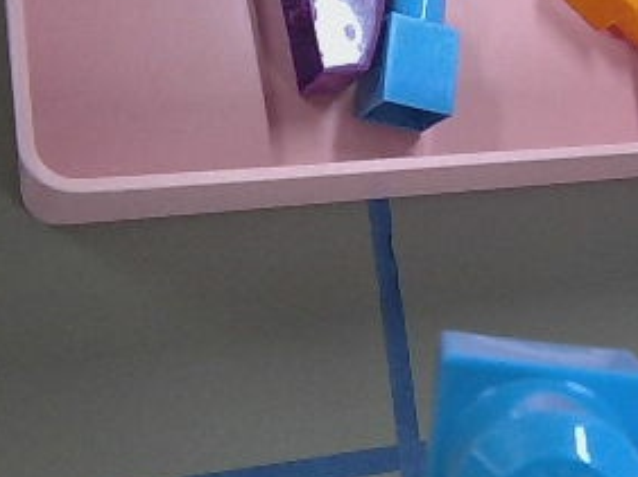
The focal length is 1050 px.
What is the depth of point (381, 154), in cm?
44.2
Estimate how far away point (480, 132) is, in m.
0.465
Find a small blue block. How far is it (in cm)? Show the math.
Position in the image: (408, 89)
Endpoints: (381, 46), (458, 64)
Size in pixels = √((458 - 381)² + (64 - 46)²) = 79 px
True size ≈ 3.3 cm
Depth = focal length × true size / size in pixels = 1050 × 3.3 / 79 = 43.9 cm
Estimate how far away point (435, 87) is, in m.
0.425
